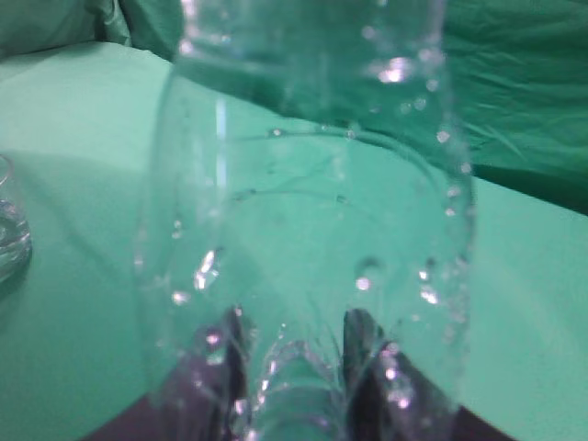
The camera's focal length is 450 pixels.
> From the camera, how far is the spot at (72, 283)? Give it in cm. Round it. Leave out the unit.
33
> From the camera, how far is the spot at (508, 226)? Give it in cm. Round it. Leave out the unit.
40
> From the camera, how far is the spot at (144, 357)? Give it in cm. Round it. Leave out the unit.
28
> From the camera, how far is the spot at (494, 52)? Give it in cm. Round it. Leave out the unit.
42
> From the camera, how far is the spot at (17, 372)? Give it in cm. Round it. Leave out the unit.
27
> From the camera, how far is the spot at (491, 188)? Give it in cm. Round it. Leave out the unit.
45
